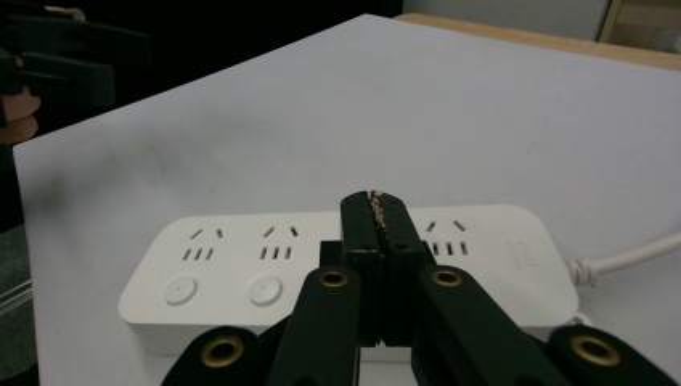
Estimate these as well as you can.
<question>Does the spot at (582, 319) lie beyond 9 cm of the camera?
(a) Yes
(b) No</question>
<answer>(a)</answer>
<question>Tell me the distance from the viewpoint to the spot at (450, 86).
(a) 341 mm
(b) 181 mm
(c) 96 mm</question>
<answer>(a)</answer>
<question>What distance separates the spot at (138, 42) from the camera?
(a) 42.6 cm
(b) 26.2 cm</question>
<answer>(b)</answer>
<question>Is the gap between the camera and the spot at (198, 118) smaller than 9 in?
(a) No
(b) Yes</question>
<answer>(a)</answer>
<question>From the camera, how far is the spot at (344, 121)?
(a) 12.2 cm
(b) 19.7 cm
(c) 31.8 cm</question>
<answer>(c)</answer>
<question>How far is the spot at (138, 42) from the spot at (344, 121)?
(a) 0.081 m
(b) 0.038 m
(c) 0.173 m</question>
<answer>(c)</answer>
